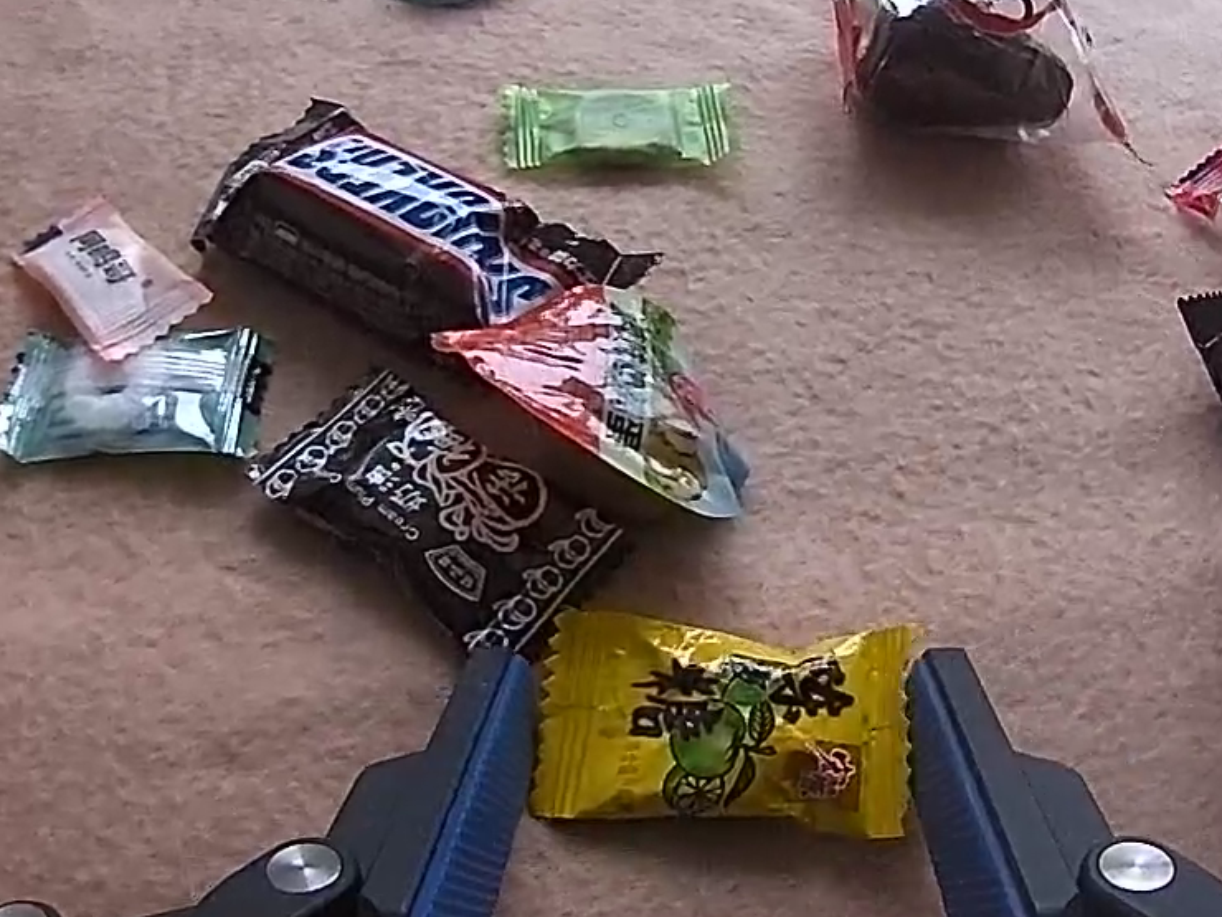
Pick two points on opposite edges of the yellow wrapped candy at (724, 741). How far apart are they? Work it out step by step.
True size ≈ 2.3 cm
Edge pixels: (720, 819), (730, 635)
Apparent size = √((730 − 720)² + (819 − 635)²) = 184 px
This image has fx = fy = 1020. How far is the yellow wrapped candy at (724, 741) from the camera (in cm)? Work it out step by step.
Depth = focal length × true size / apparent size = 1020 × 2.3 / 184 = 12.8 cm
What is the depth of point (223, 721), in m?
0.114
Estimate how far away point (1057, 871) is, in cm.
7.6
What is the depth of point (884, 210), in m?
0.201
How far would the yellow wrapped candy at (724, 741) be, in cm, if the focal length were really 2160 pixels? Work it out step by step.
Depth = focal length × true size / apparent size = 2160 × 2.3 / 184 = 27.0 cm
